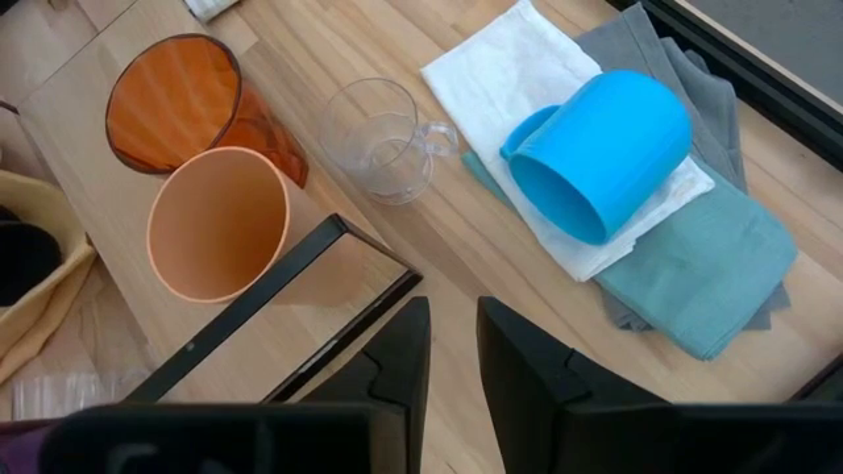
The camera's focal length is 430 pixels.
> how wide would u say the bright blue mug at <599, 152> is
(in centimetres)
11.0 cm
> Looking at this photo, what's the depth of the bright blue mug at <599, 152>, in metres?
0.247 m
